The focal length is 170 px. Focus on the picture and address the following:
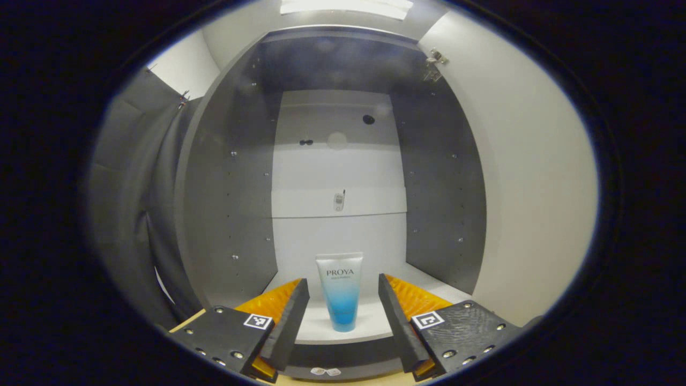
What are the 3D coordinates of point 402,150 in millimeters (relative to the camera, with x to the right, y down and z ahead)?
(181, -151, 478)

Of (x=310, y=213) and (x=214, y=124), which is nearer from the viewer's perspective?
(x=214, y=124)

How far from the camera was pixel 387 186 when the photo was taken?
0.48 m

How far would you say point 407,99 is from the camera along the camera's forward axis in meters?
0.40

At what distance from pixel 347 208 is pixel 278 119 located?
1.206 feet

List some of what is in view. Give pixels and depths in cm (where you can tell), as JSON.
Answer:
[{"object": "tube", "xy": [340, 291], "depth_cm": 16.5}, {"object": "cabinet shelf", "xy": [370, 328]}, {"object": "open cabinet door", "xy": [535, 187]}]

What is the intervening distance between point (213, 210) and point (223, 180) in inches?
2.07

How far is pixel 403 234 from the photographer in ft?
1.54

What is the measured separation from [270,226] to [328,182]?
0.664ft

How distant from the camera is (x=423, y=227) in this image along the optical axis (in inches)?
14.83

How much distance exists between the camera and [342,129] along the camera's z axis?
0.48 meters

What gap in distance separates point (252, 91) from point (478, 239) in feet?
1.61

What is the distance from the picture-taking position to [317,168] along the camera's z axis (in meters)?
0.46

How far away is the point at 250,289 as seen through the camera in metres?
0.22

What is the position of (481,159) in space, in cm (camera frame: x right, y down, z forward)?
(21.0, -6.1, 19.0)

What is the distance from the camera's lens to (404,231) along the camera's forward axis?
469 millimetres

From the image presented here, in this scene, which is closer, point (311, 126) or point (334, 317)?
point (334, 317)

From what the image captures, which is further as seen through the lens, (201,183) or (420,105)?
(420,105)
